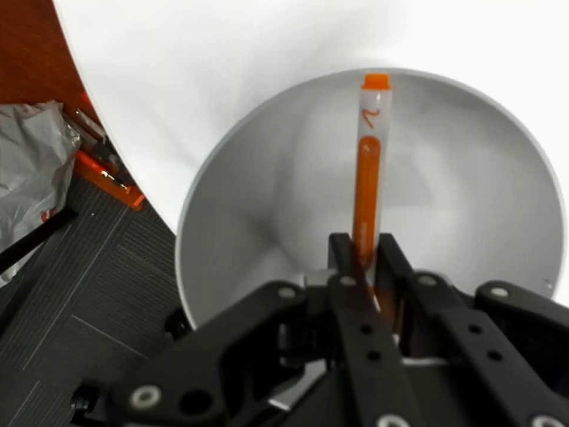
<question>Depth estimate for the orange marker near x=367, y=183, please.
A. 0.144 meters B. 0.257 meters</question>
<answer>A</answer>
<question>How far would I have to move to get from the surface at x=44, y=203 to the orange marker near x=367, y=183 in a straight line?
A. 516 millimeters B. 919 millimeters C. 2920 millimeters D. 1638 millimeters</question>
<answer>B</answer>
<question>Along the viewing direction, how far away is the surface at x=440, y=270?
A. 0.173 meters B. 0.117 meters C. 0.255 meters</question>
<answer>C</answer>
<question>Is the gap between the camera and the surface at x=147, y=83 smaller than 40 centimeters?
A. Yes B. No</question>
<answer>A</answer>
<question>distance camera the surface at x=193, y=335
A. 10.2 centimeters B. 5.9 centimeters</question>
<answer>A</answer>
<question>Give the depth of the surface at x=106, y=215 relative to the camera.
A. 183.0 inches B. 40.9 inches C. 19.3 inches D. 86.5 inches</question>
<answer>B</answer>
